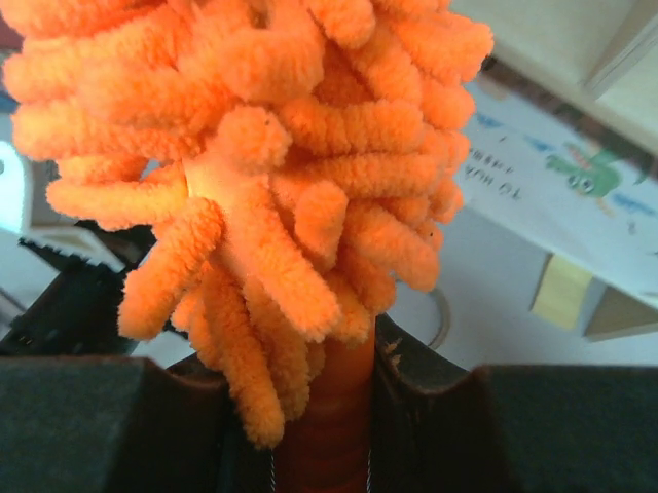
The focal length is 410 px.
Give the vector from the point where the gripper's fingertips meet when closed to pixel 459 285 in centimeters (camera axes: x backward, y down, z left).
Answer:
(-31.0, 2.1, -15.0)

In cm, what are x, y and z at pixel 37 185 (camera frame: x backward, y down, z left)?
(-15.8, -2.6, 11.3)

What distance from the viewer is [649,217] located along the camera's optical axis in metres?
0.343

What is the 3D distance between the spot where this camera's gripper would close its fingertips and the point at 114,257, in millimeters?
114

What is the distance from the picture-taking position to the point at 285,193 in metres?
0.072

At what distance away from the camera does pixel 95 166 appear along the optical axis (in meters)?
0.072

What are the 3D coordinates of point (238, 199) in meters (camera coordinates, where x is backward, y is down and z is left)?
(-0.071, -0.009, 0.016)

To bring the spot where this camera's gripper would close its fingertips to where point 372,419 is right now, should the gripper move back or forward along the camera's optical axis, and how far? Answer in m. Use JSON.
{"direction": "back", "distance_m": 0.059}

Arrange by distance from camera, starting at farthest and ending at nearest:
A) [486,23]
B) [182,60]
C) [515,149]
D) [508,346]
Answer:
[508,346], [515,149], [486,23], [182,60]

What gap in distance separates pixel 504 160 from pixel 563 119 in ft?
0.252

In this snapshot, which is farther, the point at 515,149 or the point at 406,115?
the point at 515,149

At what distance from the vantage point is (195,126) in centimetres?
6.4

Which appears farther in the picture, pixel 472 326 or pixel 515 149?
pixel 472 326

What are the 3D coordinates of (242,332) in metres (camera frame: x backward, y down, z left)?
(-0.075, 0.015, 0.016)

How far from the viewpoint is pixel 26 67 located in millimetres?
65

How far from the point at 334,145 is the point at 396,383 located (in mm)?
42

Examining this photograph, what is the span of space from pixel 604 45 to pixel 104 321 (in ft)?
1.103

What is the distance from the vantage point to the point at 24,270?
42.2 centimetres

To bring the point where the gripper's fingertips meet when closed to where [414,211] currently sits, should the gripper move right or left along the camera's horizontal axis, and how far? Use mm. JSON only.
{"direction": "right", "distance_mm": 19}

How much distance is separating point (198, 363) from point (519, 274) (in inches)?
18.25

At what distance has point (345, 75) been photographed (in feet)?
0.240

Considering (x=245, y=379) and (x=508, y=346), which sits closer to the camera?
(x=245, y=379)

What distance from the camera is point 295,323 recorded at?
0.068 metres

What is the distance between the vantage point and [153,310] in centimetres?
6.8

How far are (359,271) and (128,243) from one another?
0.162 metres

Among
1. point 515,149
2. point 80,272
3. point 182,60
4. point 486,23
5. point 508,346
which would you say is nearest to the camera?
point 182,60

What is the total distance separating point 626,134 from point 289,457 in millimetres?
273
